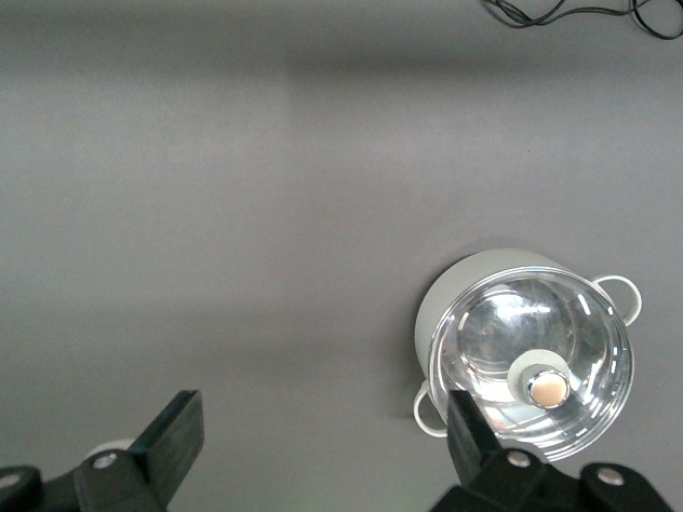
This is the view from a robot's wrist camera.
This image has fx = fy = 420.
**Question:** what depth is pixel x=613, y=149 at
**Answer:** approximately 57.6 cm

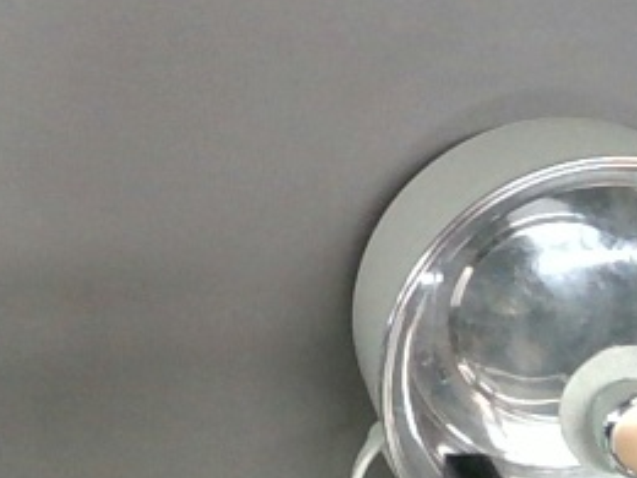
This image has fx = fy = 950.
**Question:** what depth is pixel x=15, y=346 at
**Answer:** approximately 63.6 cm

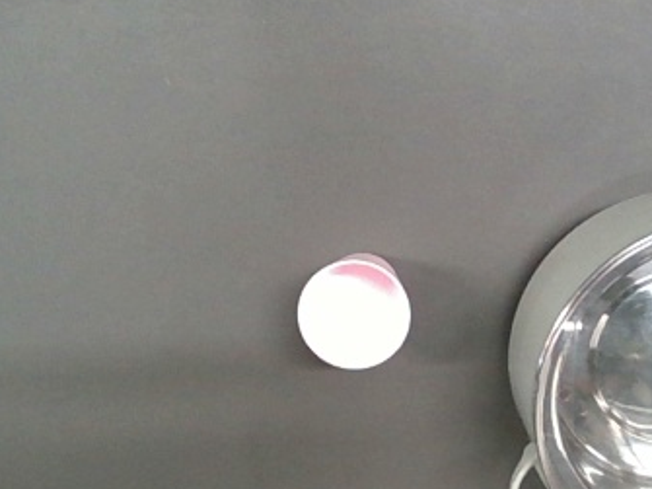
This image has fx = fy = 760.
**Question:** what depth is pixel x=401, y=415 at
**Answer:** approximately 60.7 cm

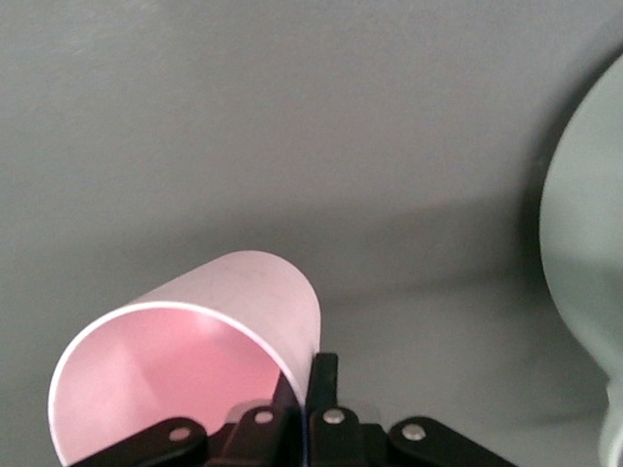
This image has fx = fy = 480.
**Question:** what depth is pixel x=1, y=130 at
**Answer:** approximately 31.2 cm

